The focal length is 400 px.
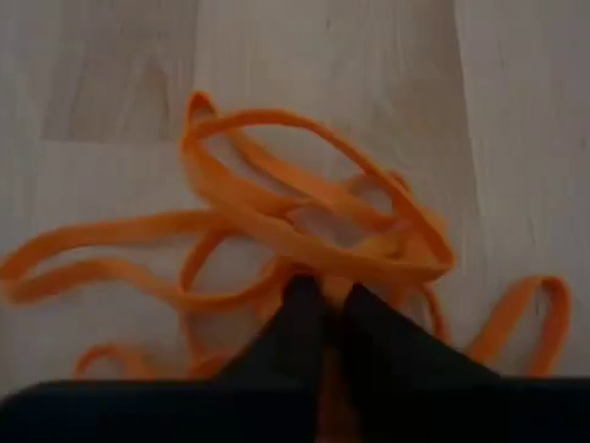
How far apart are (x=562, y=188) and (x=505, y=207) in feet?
0.06

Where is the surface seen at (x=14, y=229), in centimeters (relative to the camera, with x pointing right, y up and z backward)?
(-7.0, -0.2, -9.8)

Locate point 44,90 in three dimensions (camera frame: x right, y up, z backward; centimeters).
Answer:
(-6.7, 3.5, -10.6)

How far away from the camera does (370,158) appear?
0.345ft

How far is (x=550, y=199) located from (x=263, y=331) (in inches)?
3.32

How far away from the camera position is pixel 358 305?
8.8cm

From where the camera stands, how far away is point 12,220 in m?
0.10

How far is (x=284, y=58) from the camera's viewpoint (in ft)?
0.36

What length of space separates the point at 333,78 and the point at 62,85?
0.07 metres

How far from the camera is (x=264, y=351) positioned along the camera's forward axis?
0.07 m

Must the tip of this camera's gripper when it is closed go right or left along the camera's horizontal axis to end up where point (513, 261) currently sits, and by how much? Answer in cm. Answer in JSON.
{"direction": "right", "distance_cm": 4.6}

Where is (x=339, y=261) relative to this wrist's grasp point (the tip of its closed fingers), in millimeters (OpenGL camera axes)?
(0, 10, 13)

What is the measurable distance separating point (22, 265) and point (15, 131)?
0.04 meters

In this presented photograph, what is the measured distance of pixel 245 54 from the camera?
110mm

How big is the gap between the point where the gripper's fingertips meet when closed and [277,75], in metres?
0.06

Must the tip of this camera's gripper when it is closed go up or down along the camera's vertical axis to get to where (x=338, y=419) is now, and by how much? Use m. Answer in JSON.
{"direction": "down", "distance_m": 0.026}

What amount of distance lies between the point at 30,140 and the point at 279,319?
8.1cm

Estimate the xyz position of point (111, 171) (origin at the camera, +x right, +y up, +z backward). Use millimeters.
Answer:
(-47, 13, -102)

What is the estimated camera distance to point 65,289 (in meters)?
0.10

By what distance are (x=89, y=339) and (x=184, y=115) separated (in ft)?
0.20

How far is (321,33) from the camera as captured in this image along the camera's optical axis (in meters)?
0.11

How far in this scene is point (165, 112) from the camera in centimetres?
10.6
